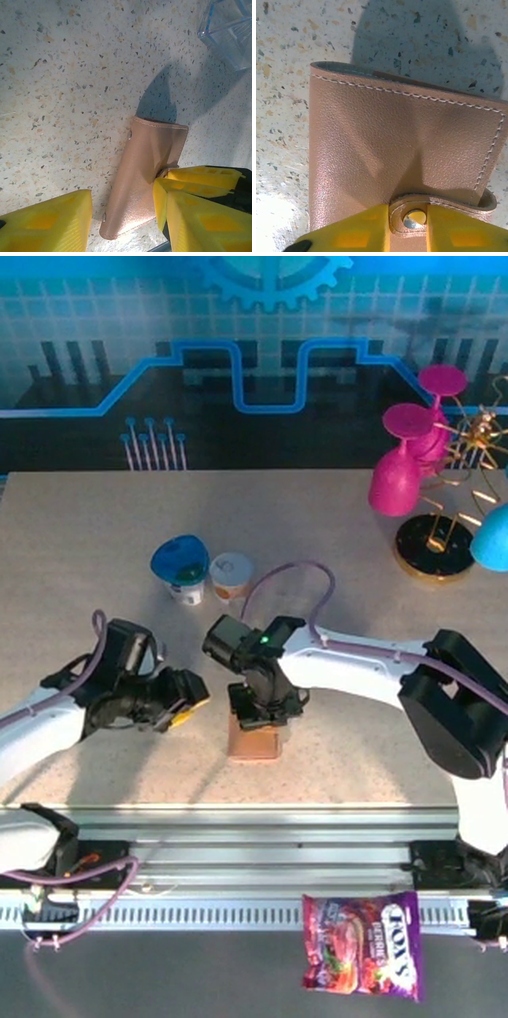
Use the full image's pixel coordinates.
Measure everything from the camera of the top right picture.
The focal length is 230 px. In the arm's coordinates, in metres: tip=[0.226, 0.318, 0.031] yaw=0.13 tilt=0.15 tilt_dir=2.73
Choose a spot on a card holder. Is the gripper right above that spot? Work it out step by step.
Card holder: pixel (404, 153)
Going straight down, the gripper lands at: (408, 216)
Gap right in the picture ≈ -0.001 m
Gap up in the picture ≈ 0.030 m
Picture right, in the arm's axes = (cos(yaw), sin(yaw)) = (cos(0.13), sin(0.13)) = (0.992, 0.130)
Picture up, in the arm's axes = (-sin(yaw), cos(yaw)) = (-0.130, 0.992)
Move = gap right × picture right + gap up × picture up = -0.001 × (0.992, 0.130) + 0.030 × (-0.130, 0.992) = (-0.005, 0.030) m
Target = tip + move = (0.226, 0.318) + (-0.005, 0.030) = (0.221, 0.348) m
Length of the move = √((-0.005)² + 0.030²) = 0.030 m
Lined up (within 0.02 m)? 0.030 ≥ 0.02, so no
